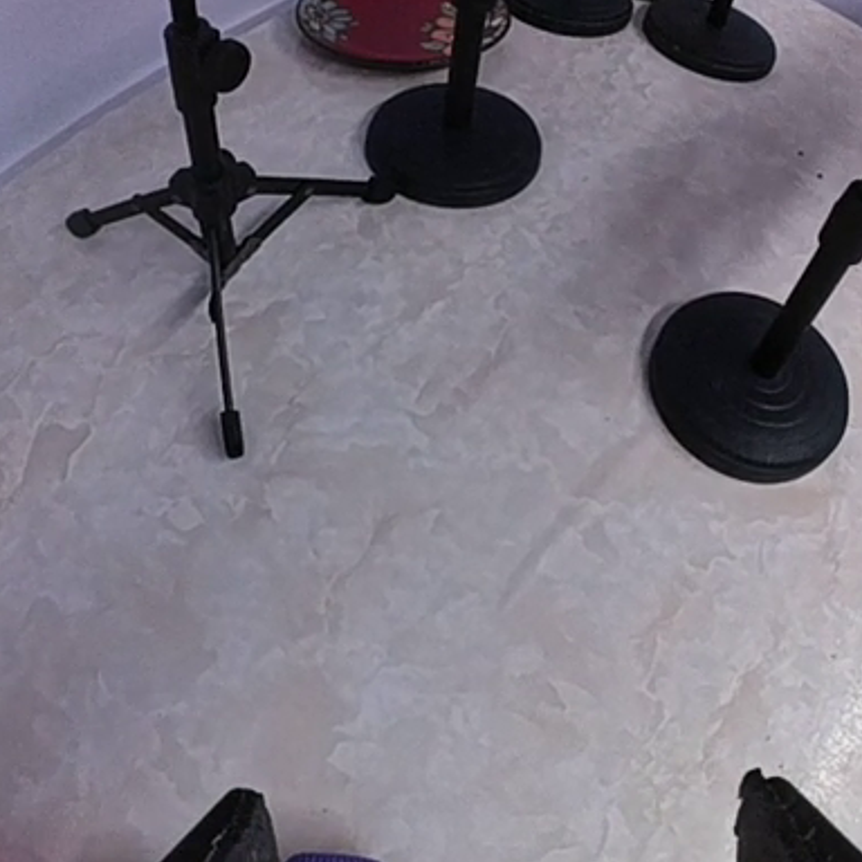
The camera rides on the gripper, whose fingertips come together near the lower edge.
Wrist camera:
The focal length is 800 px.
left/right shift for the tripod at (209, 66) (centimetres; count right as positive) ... -11.2
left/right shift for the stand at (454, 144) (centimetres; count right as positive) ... -2.6
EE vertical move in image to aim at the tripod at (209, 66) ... up
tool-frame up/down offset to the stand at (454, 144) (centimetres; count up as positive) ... 4.2
